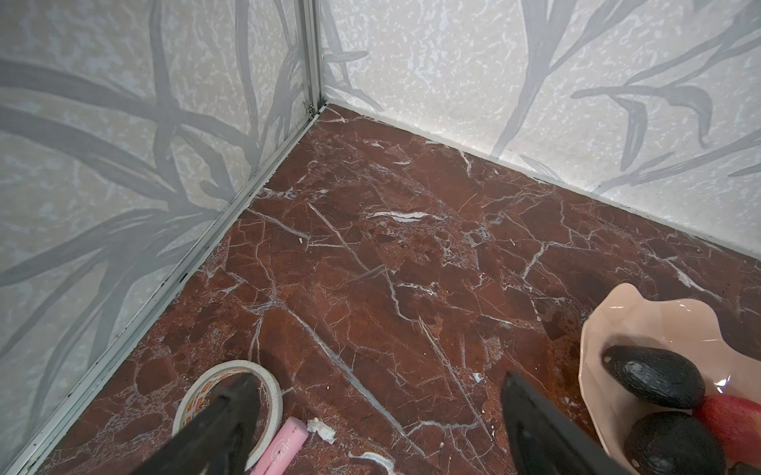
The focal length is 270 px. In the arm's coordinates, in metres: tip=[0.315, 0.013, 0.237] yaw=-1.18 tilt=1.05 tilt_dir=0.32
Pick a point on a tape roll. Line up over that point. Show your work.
Tape roll: pixel (191, 404)
Where the gripper would land: (348, 413)
Gap right in the image ~ -0.152 m
Gap up in the image ~ 0.006 m
Image right, in the arm's axes = (cos(yaw), sin(yaw)) = (cos(-1.18), sin(-1.18)) = (0.381, -0.925)
Image up, in the arm's axes = (-sin(yaw), cos(yaw)) = (0.925, 0.381)
Move = gap right * image right + gap up * image up = -0.152 * (0.381, -0.925) + 0.006 * (0.925, 0.381) = (-0.052, 0.143) m
Target = tip + move = (0.315, 0.013) + (-0.052, 0.143) = (0.263, 0.156) m
Length of the move = sqrt((-0.052)**2 + 0.143**2) = 0.152 m
Lined up before the move (within 0.02 m)? 0.152 >= 0.02, so no
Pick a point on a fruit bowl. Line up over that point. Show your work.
Fruit bowl: pixel (677, 325)
Where the gripper would land: (348, 413)
Gap right in the image ~ 0.400 m
Gap up in the image ~ 0.084 m
Image right, in the arm's axes = (cos(yaw), sin(yaw)) = (cos(-1.18), sin(-1.18)) = (0.381, -0.925)
Image up, in the arm's axes = (-sin(yaw), cos(yaw)) = (0.925, 0.381)
Move = gap right * image right + gap up * image up = 0.400 * (0.381, -0.925) + 0.084 * (0.925, 0.381) = (0.230, -0.338) m
Target = tip + move = (0.315, 0.013) + (0.230, -0.338) = (0.545, -0.325) m
Length of the move = sqrt(0.230**2 + (-0.338)**2) = 0.409 m
Lined up before the move (within 0.02 m)? 0.409 >= 0.02, so no
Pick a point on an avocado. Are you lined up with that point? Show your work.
Avocado: pixel (656, 373)
Where the gripper would land: (348, 413)
Gap right in the image ~ 0.322 m
Gap up in the image ~ 0.031 m
Image right, in the arm's axes = (cos(yaw), sin(yaw)) = (cos(-1.18), sin(-1.18)) = (0.381, -0.925)
Image up, in the arm's axes = (-sin(yaw), cos(yaw)) = (0.925, 0.381)
Move = gap right * image right + gap up * image up = 0.322 * (0.381, -0.925) + 0.031 * (0.925, 0.381) = (0.151, -0.286) m
Target = tip + move = (0.315, 0.013) + (0.151, -0.286) = (0.466, -0.273) m
Length of the move = sqrt(0.151**2 + (-0.286)**2) = 0.323 m
Lined up (within 0.02 m)? 0.323 >= 0.02, so no
